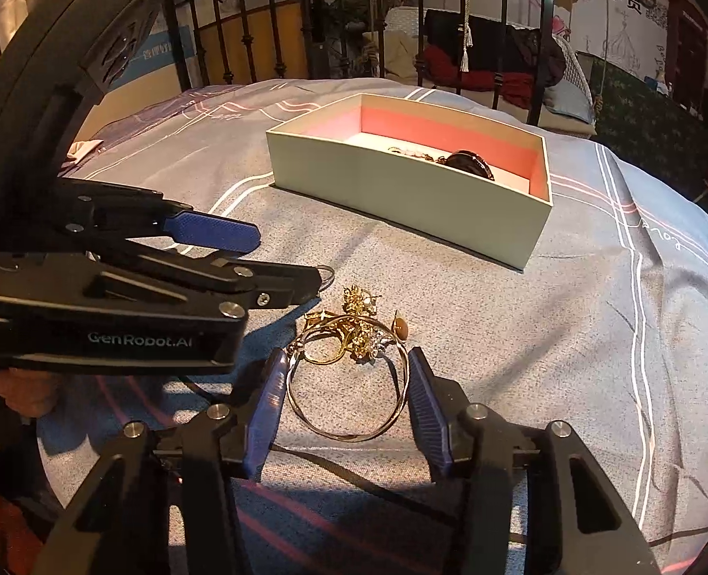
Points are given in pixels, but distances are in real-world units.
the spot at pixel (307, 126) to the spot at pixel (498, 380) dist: 9.3 in.
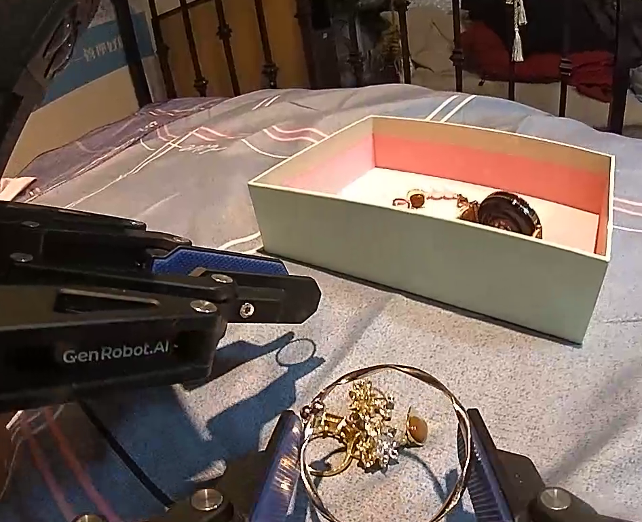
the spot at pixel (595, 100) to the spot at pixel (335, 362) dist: 51.5 in.
